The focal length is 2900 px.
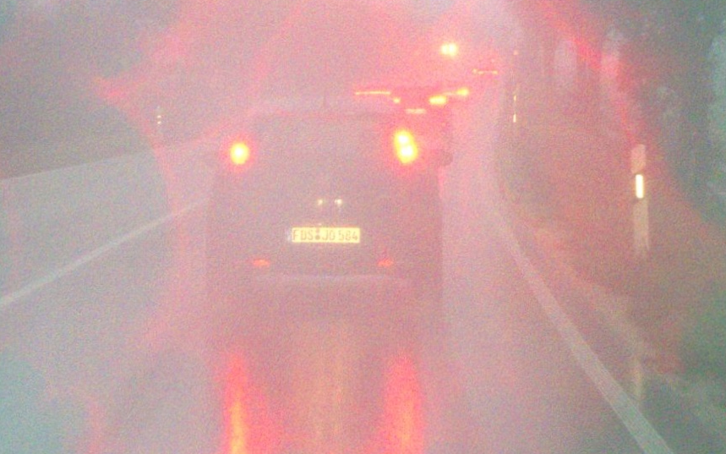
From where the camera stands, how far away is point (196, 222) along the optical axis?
62.7 feet

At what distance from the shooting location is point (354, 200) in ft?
62.5

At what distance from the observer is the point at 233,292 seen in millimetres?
19059

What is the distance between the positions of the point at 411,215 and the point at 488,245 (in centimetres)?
54

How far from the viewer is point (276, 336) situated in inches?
751

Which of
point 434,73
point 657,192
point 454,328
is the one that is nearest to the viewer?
point 454,328

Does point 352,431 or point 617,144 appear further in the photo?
point 617,144

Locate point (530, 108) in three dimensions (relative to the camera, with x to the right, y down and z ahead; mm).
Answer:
(4276, -3002, 73879)

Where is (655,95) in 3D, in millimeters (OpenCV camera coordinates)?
(2410, -1075, 23870)

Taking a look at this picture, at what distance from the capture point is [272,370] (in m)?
19.1

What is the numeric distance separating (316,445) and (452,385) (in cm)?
99

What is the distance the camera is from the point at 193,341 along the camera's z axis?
19079 mm

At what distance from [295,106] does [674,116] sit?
557cm

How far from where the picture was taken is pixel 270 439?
19.0 m

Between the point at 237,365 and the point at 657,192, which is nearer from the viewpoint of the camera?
the point at 237,365

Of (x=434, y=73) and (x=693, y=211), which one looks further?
(x=434, y=73)

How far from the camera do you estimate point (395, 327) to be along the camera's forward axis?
62.5 ft

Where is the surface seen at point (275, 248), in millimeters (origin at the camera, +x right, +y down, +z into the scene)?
(-573, 137, 19107)

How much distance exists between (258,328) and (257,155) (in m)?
1.15

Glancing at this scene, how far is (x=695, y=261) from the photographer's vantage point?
23.9 m

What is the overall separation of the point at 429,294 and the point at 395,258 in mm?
345

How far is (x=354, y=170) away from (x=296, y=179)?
0.40m

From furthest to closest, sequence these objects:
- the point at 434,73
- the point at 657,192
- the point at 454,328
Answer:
the point at 434,73 → the point at 657,192 → the point at 454,328
